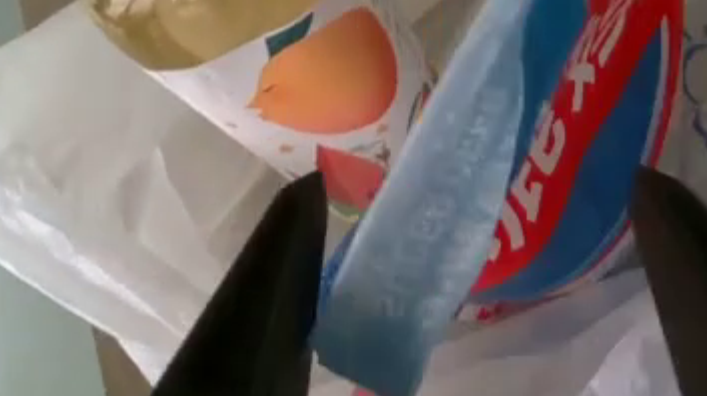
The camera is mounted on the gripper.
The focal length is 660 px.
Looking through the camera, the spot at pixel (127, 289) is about 0.177 m away.
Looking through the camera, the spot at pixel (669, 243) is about 0.099 m away.
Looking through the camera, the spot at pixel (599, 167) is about 0.138 m away.
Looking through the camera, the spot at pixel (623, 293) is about 0.195 m away.
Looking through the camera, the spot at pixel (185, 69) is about 0.165 m away.
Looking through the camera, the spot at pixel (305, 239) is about 0.110 m away.
